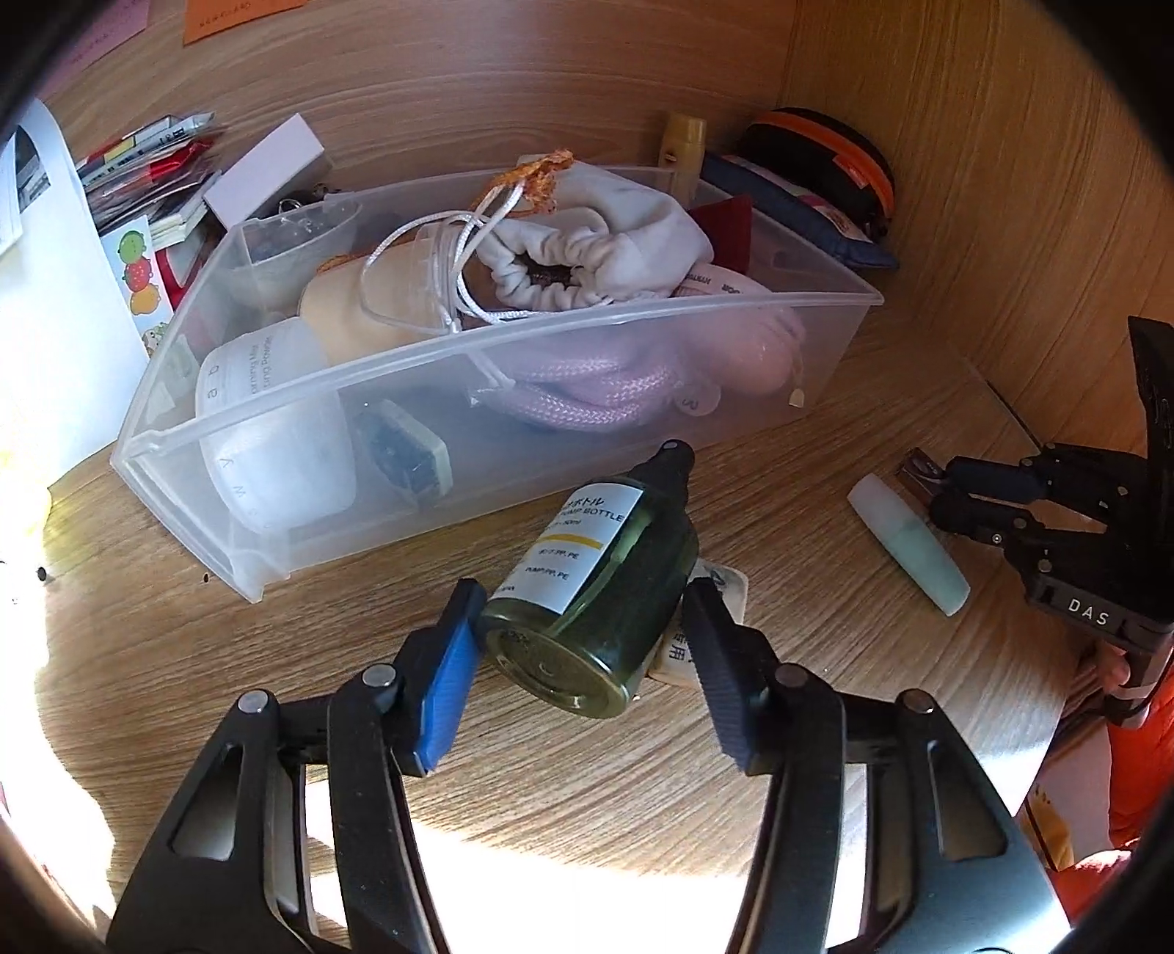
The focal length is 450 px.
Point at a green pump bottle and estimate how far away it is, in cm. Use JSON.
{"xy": [577, 617], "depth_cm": 9.0}
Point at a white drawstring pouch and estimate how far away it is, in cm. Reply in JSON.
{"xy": [625, 240], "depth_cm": 14.0}
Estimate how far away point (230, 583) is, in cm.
11.2
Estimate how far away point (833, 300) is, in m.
0.134
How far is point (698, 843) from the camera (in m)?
0.094
